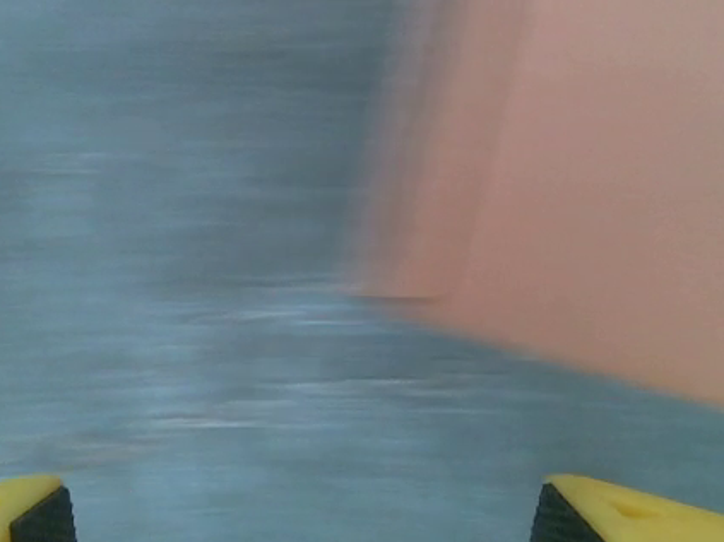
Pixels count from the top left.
Give the straight-line distance between the salmon-pink box seen at (635, 106) and the tool tip. Report lengths in centimetres. A rough figure will do. Answer in a sentence.

The distance separating the salmon-pink box seen at (635, 106) from the fingertips is 9 centimetres.

